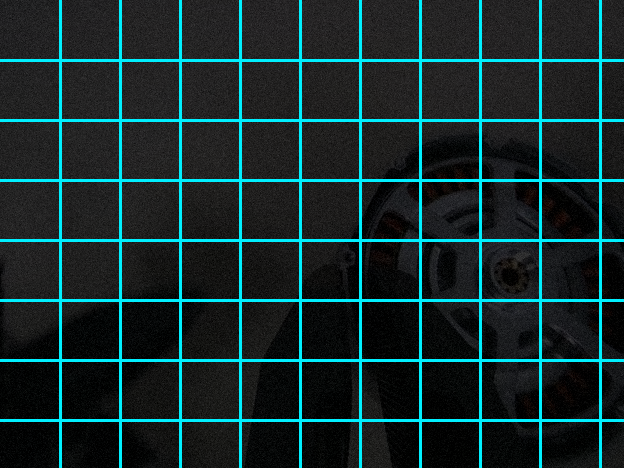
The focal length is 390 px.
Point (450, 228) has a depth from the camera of 102 millimetres.
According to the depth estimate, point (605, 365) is 91 millimetres from the camera.
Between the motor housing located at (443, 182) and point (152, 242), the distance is 177 millimetres.
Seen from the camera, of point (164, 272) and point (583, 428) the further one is point (164, 272).
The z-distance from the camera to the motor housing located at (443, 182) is 108 millimetres.
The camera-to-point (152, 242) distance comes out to 227 millimetres.
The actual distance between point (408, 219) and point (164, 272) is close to 157 millimetres.
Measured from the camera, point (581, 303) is 100 millimetres away.
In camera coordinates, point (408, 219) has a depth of 104 millimetres.
